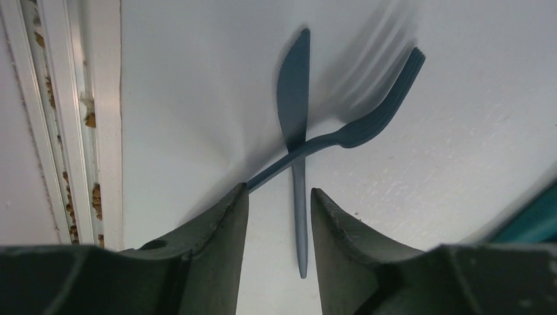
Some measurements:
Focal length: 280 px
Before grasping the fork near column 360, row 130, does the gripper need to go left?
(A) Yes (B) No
B
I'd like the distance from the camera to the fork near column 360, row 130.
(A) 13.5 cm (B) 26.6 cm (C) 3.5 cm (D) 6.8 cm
A
